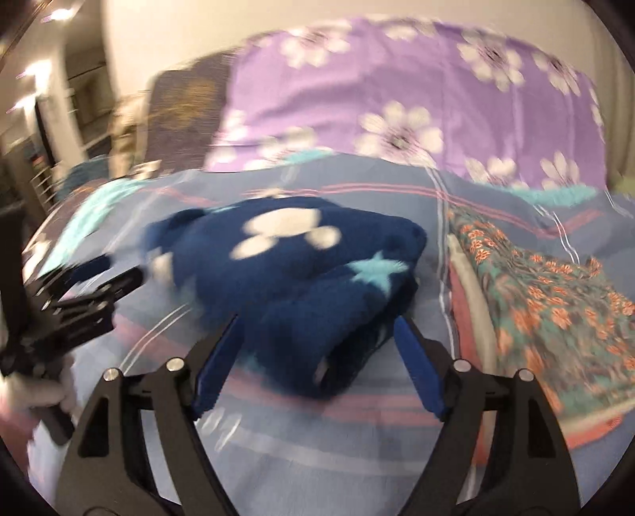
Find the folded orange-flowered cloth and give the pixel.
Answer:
[556, 302]

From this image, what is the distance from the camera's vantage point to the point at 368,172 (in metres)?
0.410

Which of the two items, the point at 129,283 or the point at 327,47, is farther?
the point at 327,47

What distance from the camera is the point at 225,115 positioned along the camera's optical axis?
2.355 ft

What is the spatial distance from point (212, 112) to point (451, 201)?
835 mm

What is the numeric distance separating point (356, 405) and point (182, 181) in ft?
2.022

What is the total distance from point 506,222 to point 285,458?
438 mm

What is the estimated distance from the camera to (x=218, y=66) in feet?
2.247

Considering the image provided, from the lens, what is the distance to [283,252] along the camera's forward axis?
16.8 cm

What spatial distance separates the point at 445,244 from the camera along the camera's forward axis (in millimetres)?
300

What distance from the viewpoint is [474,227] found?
0.748ft

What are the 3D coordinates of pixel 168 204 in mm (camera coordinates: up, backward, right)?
(109, -468, -334)

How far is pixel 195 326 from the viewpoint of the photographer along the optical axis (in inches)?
9.10

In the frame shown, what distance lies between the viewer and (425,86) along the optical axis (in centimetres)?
52.7

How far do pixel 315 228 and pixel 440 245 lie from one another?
0.201 m

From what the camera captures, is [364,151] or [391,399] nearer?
[391,399]

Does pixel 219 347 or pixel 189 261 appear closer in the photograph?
pixel 219 347

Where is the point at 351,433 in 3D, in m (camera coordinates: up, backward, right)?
(-0.121, -0.131, 0.022)
